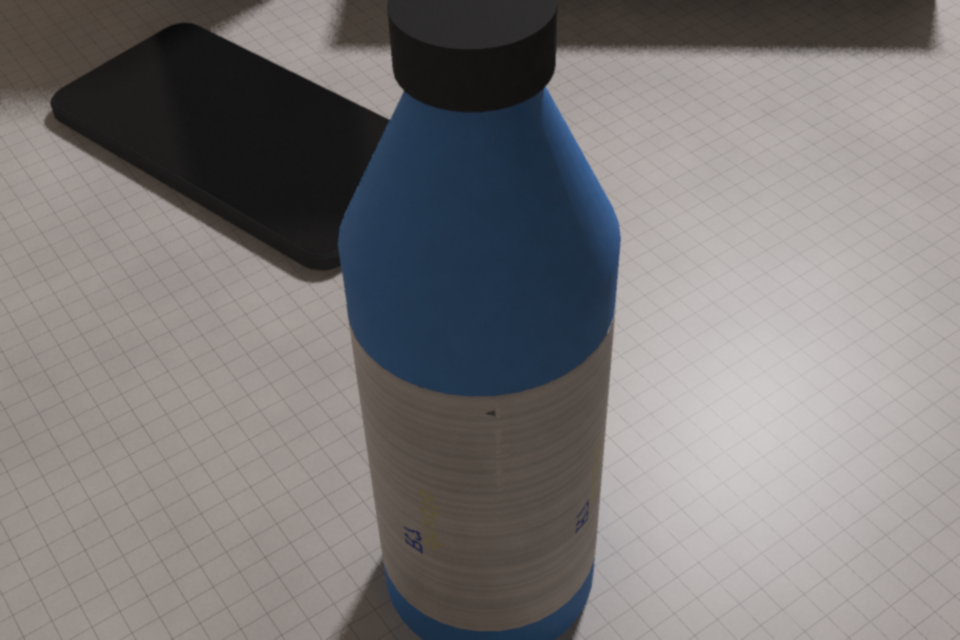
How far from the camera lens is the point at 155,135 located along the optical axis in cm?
47.3

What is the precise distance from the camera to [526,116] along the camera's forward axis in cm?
22.2

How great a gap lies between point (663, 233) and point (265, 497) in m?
0.17

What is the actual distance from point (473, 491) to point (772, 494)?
125 mm

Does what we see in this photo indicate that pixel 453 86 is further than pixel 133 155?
No

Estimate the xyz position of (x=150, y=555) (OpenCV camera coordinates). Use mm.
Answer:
(-94, 67, 349)

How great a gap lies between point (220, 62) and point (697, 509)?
27.9cm

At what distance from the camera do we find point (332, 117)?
1.569 feet

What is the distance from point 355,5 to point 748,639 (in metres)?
0.34

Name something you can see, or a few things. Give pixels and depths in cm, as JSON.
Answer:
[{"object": "phone", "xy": [231, 135], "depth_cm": 47.2}]

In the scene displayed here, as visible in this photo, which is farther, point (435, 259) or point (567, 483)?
point (567, 483)

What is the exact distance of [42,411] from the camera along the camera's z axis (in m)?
0.39

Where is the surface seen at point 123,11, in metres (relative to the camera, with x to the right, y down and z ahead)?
(-0.161, -0.139, 0.551)

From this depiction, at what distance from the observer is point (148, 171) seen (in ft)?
1.53

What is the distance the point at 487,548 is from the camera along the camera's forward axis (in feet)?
0.94

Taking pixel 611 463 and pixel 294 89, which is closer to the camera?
pixel 611 463

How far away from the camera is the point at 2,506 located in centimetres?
36.2

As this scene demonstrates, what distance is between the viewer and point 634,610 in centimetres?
33.3
